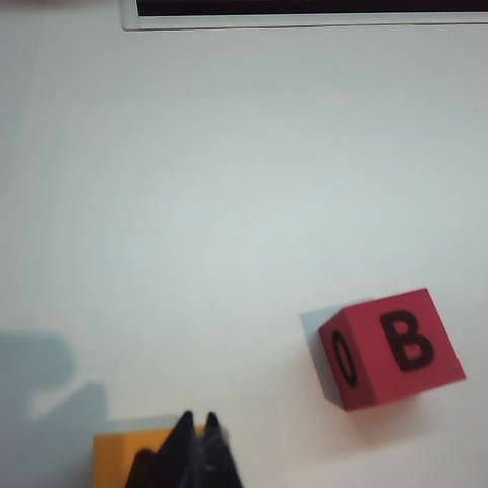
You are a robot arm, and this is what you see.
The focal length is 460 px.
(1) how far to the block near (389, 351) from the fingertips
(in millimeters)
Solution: 168 millimetres away.
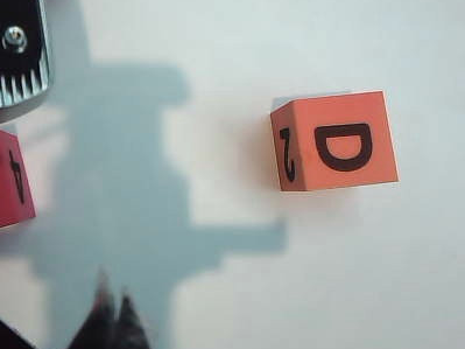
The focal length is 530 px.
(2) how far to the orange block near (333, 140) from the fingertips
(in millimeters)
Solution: 219 millimetres away.
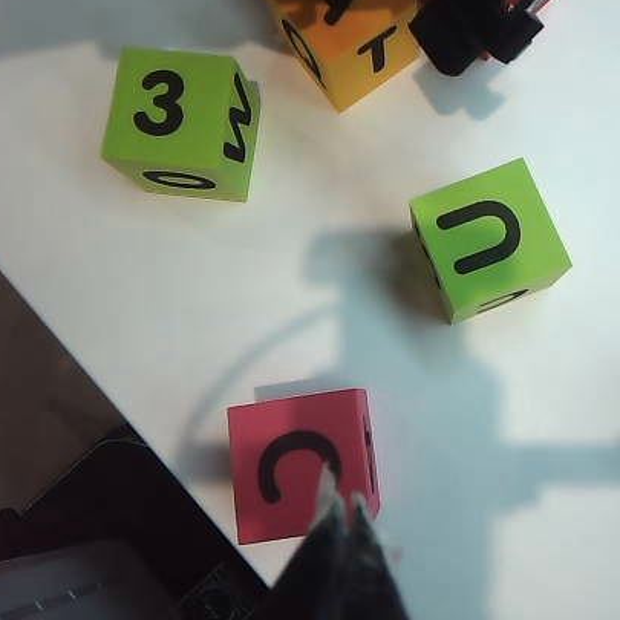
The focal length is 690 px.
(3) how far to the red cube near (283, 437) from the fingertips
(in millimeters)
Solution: 181 millimetres away.
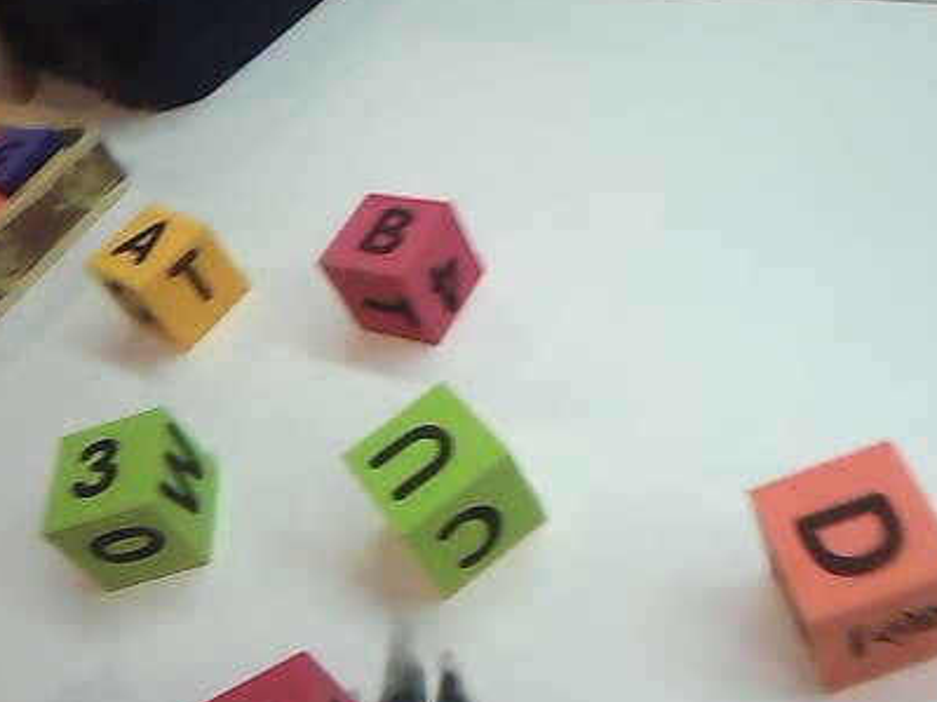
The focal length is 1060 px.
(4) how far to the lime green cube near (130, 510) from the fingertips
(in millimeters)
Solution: 379 millimetres away.
